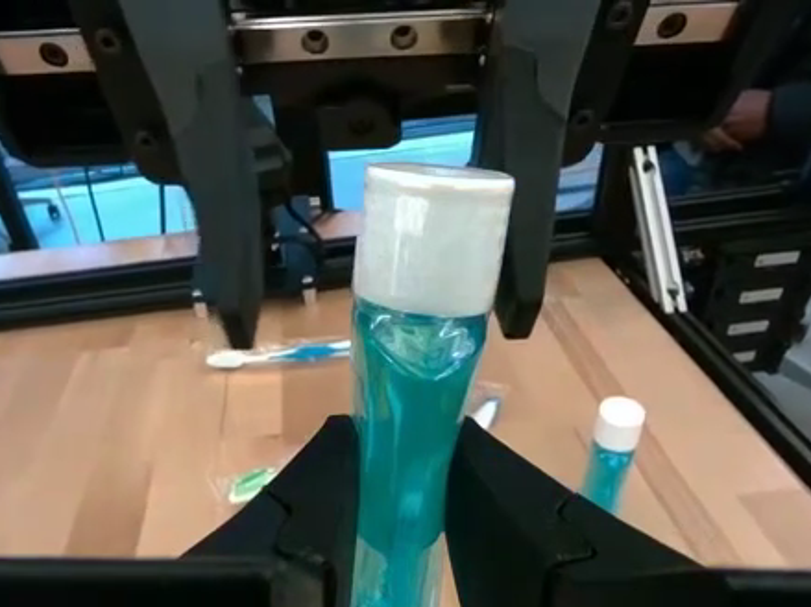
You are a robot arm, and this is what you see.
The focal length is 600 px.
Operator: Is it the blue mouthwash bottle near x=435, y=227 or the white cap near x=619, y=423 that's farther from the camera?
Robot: The white cap is further.
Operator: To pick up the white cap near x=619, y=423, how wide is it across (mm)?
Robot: Around 23 mm across.
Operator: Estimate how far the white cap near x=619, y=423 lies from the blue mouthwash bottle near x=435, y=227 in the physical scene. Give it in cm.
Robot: About 27 cm apart.
